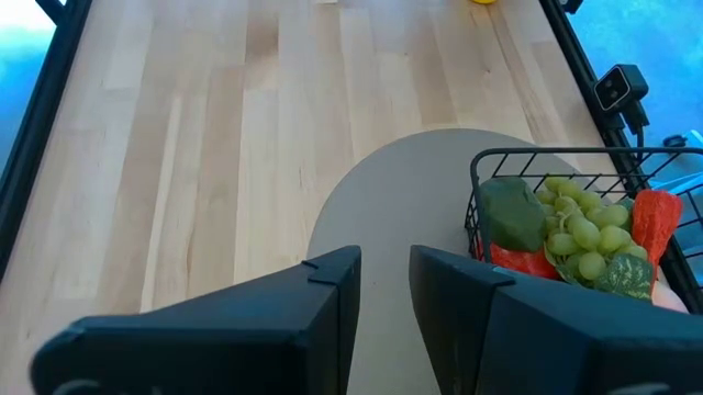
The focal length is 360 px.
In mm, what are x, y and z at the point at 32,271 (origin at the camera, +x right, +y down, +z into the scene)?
(-340, 75, 372)

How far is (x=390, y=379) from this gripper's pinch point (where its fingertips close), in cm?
27.3

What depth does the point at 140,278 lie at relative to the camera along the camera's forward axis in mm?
373

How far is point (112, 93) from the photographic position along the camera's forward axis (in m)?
0.481

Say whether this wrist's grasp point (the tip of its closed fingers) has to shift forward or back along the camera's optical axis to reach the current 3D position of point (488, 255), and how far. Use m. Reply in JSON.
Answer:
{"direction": "forward", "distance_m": 0.179}

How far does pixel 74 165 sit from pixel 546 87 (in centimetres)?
63.4

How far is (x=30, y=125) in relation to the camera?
0.436 meters

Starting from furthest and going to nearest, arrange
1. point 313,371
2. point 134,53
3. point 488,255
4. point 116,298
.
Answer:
1. point 134,53
2. point 116,298
3. point 488,255
4. point 313,371

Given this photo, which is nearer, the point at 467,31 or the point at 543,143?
the point at 543,143

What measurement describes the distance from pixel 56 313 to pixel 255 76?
0.363 metres

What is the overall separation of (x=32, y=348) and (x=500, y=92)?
61.5 cm

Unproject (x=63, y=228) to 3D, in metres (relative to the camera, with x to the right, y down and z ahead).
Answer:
(-0.326, 0.032, 0.394)

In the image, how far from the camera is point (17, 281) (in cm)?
36.7

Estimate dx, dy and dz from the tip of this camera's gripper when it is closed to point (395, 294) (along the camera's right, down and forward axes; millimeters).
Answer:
(34, 79, 262)

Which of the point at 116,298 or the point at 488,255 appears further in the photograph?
the point at 116,298

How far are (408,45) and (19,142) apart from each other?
526 mm

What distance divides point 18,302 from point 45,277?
0.031 metres

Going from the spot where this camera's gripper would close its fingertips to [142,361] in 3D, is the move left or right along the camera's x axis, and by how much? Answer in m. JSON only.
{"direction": "left", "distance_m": 0.032}

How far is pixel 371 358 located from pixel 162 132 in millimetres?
375

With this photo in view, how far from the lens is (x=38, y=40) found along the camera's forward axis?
1.729ft

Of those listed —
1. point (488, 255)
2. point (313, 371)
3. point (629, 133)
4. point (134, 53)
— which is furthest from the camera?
point (134, 53)

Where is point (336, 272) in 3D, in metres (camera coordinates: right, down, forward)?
(-0.004, 0.016, 0.078)

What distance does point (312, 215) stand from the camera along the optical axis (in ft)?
1.347

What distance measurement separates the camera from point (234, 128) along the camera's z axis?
0.462 m

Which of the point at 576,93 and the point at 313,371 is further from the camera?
the point at 576,93

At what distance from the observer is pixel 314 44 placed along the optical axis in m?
0.533

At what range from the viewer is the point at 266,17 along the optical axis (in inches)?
21.90
